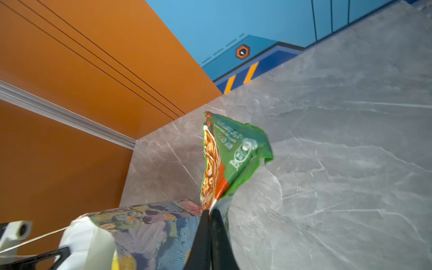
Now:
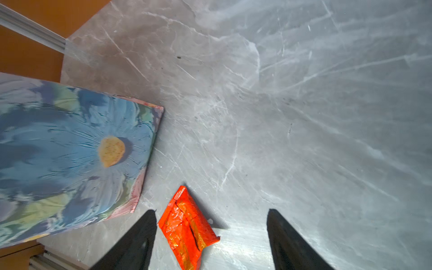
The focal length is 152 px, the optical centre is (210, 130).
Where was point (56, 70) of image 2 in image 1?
[126, 162]
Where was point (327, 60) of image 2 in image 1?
[328, 201]
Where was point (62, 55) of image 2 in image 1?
[131, 151]
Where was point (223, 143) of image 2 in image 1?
[262, 253]
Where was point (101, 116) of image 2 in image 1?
[184, 235]
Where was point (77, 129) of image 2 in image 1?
[176, 249]
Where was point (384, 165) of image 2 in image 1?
out of view
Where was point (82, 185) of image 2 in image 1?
out of view
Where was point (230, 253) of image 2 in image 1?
out of view
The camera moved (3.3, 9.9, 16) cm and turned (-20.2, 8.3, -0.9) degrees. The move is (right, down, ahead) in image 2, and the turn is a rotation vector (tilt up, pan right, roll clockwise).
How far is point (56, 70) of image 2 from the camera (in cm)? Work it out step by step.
Same point in image 1: (126, 162)
Lens distortion: small
With the camera's turn undone = (126, 162) rotated by (20.2, -8.3, 0.9) degrees = (95, 107)
Parallax in x = 95 - 56 = 39 px
Pixels from centre = 95 - 210 = -115 px
Depth = (focal length · move right - pixels from centre · move ahead) / parallax = (152 · 3.3 - (-115) · 16) / 39 = (501.6 - (-1840)) / 39 = 2341.6 / 39 = 60.0 cm
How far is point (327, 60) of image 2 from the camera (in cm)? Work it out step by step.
Same point in image 1: (328, 201)
Lens distortion: small, but non-square pixels can throw off triangulation
Depth ≈ 18.9 cm
